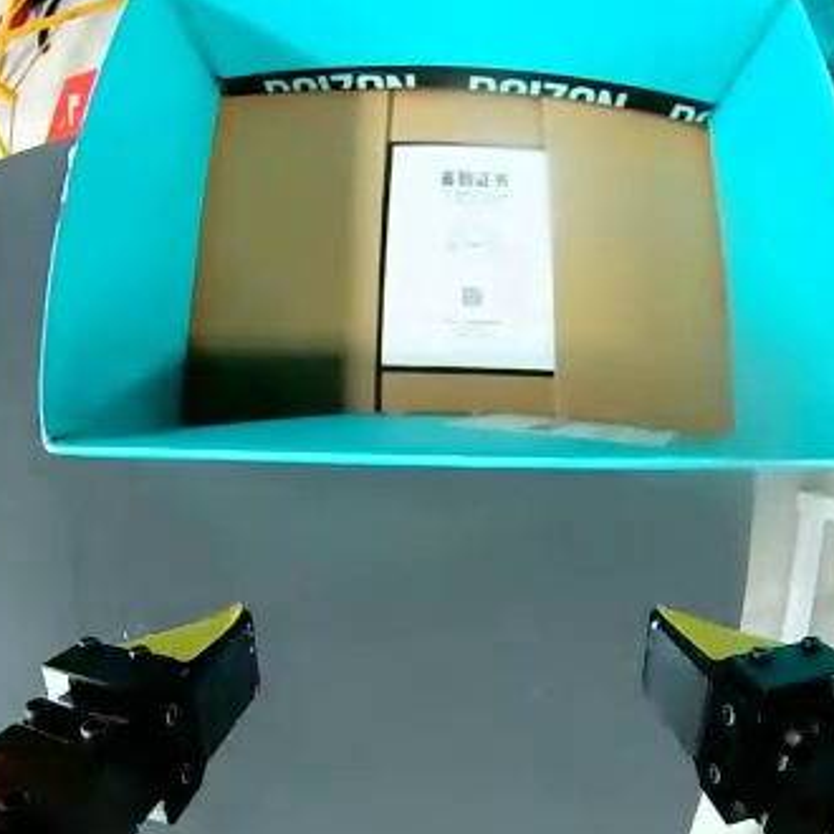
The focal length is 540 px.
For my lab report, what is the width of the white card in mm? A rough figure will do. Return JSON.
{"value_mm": 113}
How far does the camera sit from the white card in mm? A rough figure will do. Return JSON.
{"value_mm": 347}
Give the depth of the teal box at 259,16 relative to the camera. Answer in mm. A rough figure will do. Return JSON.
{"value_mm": 250}
